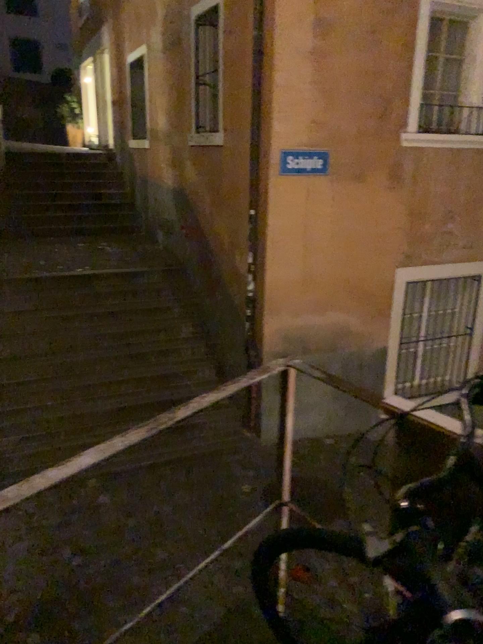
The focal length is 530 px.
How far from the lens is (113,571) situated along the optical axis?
376 centimetres

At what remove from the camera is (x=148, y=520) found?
4.30 meters

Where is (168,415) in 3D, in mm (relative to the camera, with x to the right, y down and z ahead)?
(-156, 217, 1153)

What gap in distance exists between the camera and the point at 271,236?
500 cm

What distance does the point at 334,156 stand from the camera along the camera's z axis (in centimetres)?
491

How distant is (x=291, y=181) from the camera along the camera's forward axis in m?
4.86

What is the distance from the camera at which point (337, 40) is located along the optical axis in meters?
4.59

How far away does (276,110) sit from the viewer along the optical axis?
4633 millimetres

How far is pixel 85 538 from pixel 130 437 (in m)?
3.47

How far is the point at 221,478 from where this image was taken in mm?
4969

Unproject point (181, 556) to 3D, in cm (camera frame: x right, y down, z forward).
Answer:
(-44, 180, 397)

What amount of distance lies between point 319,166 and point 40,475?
4443mm

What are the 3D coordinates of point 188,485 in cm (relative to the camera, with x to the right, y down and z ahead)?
(-47, 155, 482)

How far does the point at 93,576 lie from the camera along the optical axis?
370 centimetres

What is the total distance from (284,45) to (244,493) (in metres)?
3.89
